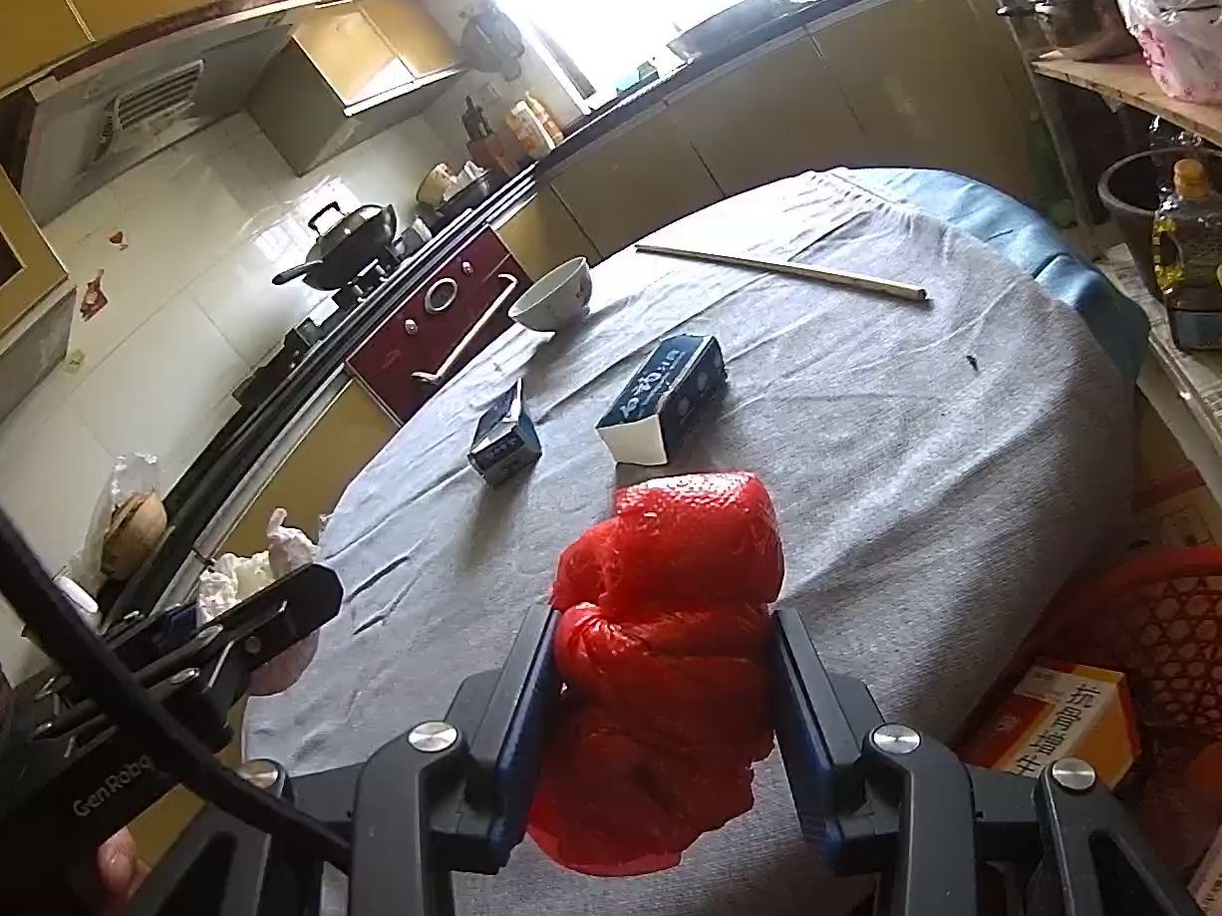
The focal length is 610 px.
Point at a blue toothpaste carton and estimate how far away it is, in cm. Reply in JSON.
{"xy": [682, 375], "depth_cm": 38.6}
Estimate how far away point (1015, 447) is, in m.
0.229
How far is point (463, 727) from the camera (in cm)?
8.2
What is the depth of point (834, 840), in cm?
6.5
